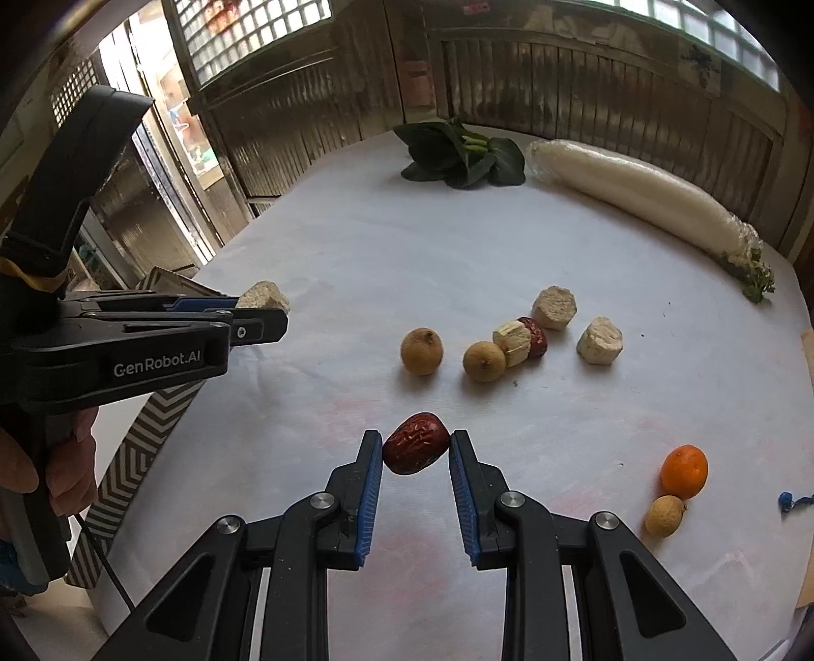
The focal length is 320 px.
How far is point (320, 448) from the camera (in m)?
0.179
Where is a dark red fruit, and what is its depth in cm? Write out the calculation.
Position in the image: (419, 439)
Opposite edges: (389, 468), (441, 422)
Size in the image = √((441 − 389)² + (468 − 422)²) = 69 px
True size ≈ 2.7 cm
Depth = focal length × true size ÷ size in the image = 320 × 2.7 ÷ 69 = 12.5 cm
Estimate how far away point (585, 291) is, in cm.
21.7
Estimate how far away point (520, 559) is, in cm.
5.5
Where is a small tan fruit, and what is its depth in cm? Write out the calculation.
Position in the image: (422, 350)
Opposite edges: (421, 328), (421, 376)
Size in the image = 376 − 328 = 48 px
True size ≈ 2.8 cm
Depth = focal length × true size ÷ size in the image = 320 × 2.8 ÷ 48 = 18.7 cm
